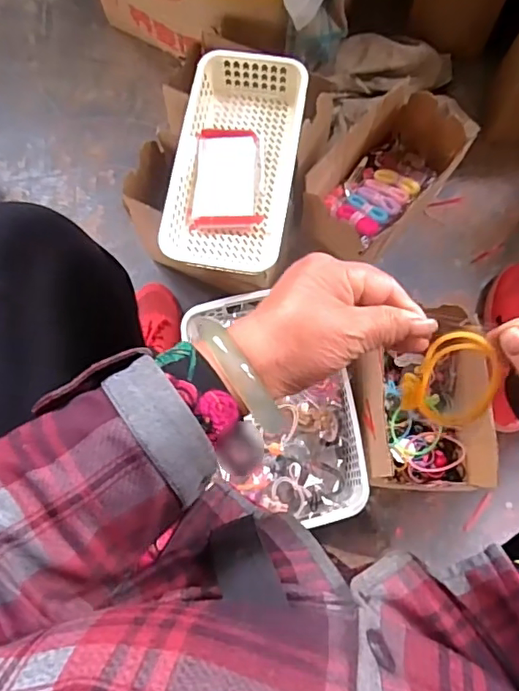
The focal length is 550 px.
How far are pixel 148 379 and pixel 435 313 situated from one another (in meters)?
0.441

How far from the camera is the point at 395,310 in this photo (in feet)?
1.018

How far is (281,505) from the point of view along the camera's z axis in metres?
0.680

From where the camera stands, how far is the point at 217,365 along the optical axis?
0.286 meters

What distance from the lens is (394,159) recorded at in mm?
788

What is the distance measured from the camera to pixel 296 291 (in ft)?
0.956

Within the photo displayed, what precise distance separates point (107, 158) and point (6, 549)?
2.465ft

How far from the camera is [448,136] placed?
2.300 feet

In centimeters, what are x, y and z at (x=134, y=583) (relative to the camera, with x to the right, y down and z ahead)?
(-7.7, 14.7, 33.8)

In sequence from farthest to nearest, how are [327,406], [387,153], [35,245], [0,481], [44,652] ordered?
1. [387,153]
2. [327,406]
3. [35,245]
4. [0,481]
5. [44,652]

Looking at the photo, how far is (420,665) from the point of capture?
22.7cm

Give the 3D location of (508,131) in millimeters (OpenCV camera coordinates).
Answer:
(382, -328, 844)

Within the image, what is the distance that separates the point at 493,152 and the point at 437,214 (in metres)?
0.147

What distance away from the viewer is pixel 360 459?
2.192ft

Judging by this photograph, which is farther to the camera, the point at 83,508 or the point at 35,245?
the point at 35,245

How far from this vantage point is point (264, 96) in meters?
0.678

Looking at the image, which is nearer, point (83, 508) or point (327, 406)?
point (83, 508)

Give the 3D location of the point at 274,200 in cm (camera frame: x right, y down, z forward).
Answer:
(1.8, -17.1, 64.8)

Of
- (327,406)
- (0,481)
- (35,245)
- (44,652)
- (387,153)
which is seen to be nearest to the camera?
(44,652)

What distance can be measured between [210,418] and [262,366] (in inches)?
1.48

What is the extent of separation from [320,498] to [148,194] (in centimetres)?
43.7

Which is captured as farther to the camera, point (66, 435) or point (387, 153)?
point (387, 153)

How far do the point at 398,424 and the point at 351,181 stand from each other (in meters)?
0.350
